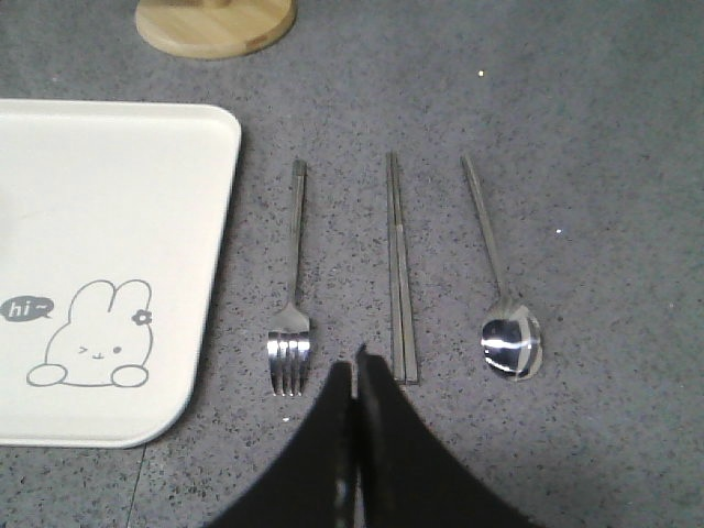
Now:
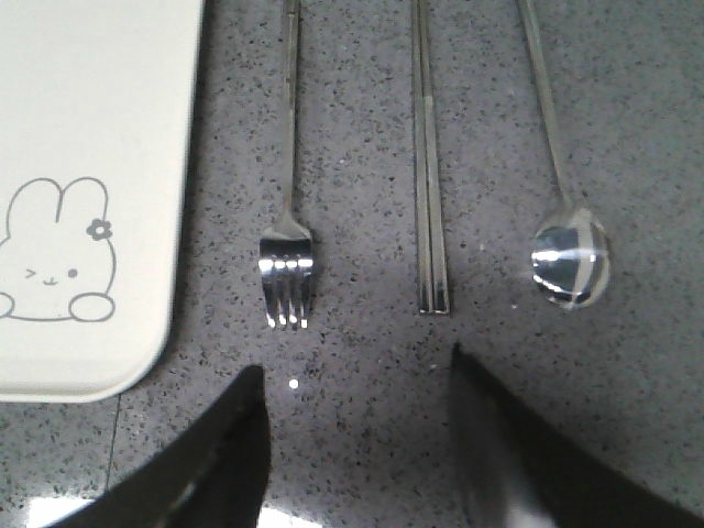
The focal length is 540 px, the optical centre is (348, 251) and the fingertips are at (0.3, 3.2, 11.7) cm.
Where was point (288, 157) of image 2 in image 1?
[293, 266]
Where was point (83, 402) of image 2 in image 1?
[117, 446]
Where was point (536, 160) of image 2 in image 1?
[481, 270]
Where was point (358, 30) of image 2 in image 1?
[347, 182]
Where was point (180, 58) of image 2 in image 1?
[216, 199]
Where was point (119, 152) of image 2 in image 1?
[163, 262]
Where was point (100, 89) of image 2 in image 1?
[152, 218]
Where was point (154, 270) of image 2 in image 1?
[183, 347]
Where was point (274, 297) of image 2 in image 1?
[277, 369]
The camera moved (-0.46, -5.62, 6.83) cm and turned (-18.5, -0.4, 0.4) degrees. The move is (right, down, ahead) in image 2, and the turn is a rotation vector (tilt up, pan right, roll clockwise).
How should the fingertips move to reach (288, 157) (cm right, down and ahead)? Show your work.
Match in image 1: (293, 266)
Lens distortion: small
Corrected for the turn = (293, 266) rotated by (18.5, 0.4, -0.4) degrees = (294, 87)
Shift in y = 87 − 157 = -70 px
Pixels from centre = 87 − 251 = -164 px
Depth = (focal length × move down − pixels from centre × move ahead) ÷ shift = (540 × (-5.62) − (-164) × 6.83) ÷ (-70) = (-3034.8 − (-1120.12)) ÷ (-70) = -1914.68 ÷ (-70) = 27.4 cm
Right of the camera = (x − centre x) × depth ÷ focal length = (288 − 348) × 27.4 ÷ 540 = -3.0 cm
Down from the camera = (y − centre y) × depth ÷ focal length = (157 − 251) × 27.4 ÷ 540 = -4.8 cm
From the fingertips = (right, down, depth) − fingertips = (-3.0, -4.8, 27.4) − (0.3, 3.2, 11.7) = (-3.3, -8.0, 15.7) cm
Between the fingers? no
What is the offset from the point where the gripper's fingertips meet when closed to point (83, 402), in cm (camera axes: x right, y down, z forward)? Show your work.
Match in image 1: (117, 446)
Lens distortion: small
Corrected for the turn = (117, 446) rotated by (18.5, 0.4, -0.4) degrees = (136, 265)
Shift in y = 265 − 402 = -137 px
Pixels from centre = 265 − 251 = 14 px
Depth = (focal length × move down − pixels from centre × move ahead) ÷ shift = (540 × (-5.62) − 14 × 6.83) ÷ (-137) = (-3034.8 − 95.62) ÷ (-137) = -3130.42 ÷ (-137) = 22.8 cm
Right of the camera = (x − centre x) × depth ÷ focal length = (83 − 348) × 22.8 ÷ 540 = -11.2 cm
Down from the camera = (y − centre y) × depth ÷ focal length = (402 − 251) × 22.8 ÷ 540 = 6.4 cm
From the fingertips = (right, down, depth) − fingertips = (-11.2, 6.4, 22.8) − (0.3, 3.2, 11.7) = (-11.5, 3.2, 11.1) cm
Between the fingers? no
